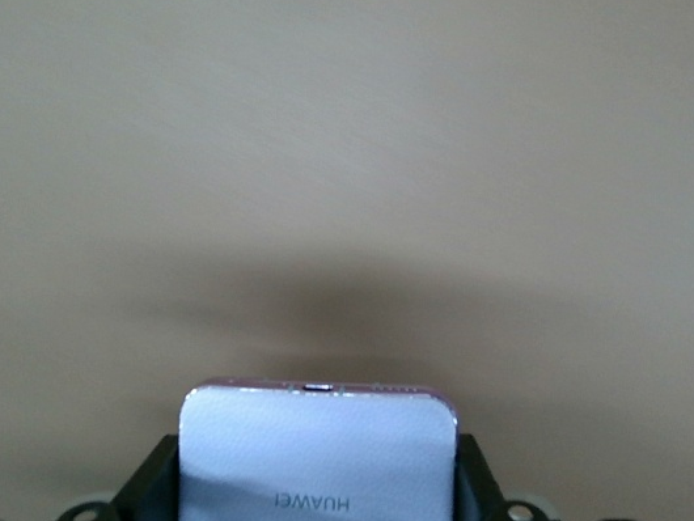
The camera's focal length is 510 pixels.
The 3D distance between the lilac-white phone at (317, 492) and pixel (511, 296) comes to 12.7 cm.
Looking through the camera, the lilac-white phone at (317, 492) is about 12.9 cm away.
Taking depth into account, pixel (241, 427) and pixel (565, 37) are 19.3 cm apart.
